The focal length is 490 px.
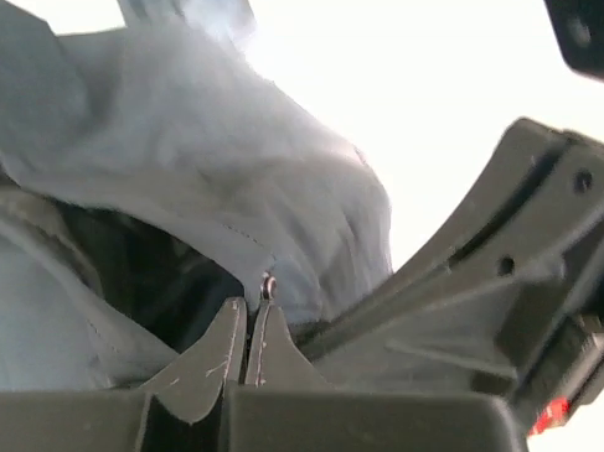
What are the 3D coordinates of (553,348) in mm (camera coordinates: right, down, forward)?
(86, 42, 168)

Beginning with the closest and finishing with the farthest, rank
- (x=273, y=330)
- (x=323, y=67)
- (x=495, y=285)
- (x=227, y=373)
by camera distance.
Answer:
(x=227, y=373) → (x=273, y=330) → (x=495, y=285) → (x=323, y=67)

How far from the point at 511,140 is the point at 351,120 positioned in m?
0.467

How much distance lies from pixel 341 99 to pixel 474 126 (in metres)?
0.233

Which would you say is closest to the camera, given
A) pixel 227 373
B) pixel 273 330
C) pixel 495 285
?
pixel 227 373

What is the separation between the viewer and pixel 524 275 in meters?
0.155

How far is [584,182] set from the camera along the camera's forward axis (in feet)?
0.504

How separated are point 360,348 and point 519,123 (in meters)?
0.097

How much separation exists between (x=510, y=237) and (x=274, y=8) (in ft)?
1.743

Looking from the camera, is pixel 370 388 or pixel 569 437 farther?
pixel 569 437

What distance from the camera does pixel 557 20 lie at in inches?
6.88

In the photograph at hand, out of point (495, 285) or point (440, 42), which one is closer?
point (495, 285)

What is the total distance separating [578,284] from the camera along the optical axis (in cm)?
15.8

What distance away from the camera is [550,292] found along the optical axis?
0.165 m

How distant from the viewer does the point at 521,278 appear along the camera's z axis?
155 mm

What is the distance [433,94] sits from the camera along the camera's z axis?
0.713 meters

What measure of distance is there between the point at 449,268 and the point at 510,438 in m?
0.144

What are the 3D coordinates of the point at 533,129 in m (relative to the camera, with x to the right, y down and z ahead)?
(0.079, -0.033, 0.173)

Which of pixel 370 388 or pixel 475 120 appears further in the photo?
pixel 475 120

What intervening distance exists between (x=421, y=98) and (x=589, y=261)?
1.912 ft

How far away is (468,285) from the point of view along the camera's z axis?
0.533ft

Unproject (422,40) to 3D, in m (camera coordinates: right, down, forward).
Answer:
(0.171, -0.266, 0.725)

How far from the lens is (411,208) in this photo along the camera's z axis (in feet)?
2.135
